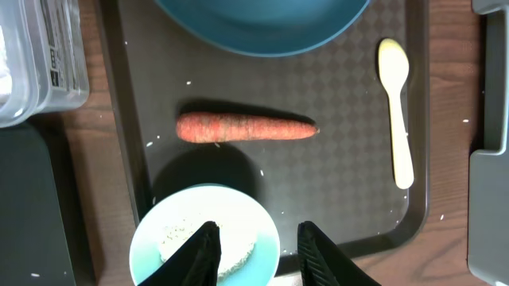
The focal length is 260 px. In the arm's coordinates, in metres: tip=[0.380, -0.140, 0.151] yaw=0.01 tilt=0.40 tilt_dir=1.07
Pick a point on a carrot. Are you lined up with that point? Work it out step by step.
Carrot: pixel (203, 127)
Where the gripper would land: (221, 161)
Gap right in the image ≈ -0.017 m
Gap up in the image ≈ 0.033 m
Image right, in the arm's axes = (cos(yaw), sin(yaw)) = (cos(0.01), sin(0.01)) = (1.000, 0.010)
Image up, in the arm's axes = (-sin(yaw), cos(yaw)) = (-0.010, 1.000)
Move = gap right · image right + gap up · image up = -0.017 · (1.000, 0.010) + 0.033 · (-0.010, 1.000) = (-0.017, 0.033) m
New position = tip + move = (0.380, -0.140) + (-0.017, 0.033) = (0.363, -0.107) m
Length of the move = √((-0.017)² + 0.033²) = 0.037 m
Lined up (within 0.02 m)? 0.037 ≥ 0.02, so no
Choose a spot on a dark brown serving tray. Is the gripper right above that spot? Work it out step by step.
Dark brown serving tray: pixel (319, 179)
Where the gripper would land: (221, 161)
Gap right in the image ≈ 0.101 m
Gap up in the image ≈ -0.023 m
Image right, in the arm's axes = (cos(yaw), sin(yaw)) = (cos(0.01), sin(0.01)) = (1.000, 0.010)
Image up, in the arm's axes = (-sin(yaw), cos(yaw)) = (-0.010, 1.000)
Move = gap right · image right + gap up · image up = 0.101 · (1.000, 0.010) + (-0.023) · (-0.010, 1.000) = (0.101, -0.022) m
New position = tip + move = (0.380, -0.140) + (0.101, -0.022) = (0.481, -0.162) m
Length of the move = √(0.101² + (-0.022)²) = 0.103 m
Lined up (within 0.02 m)? 0.103 ≥ 0.02, so no
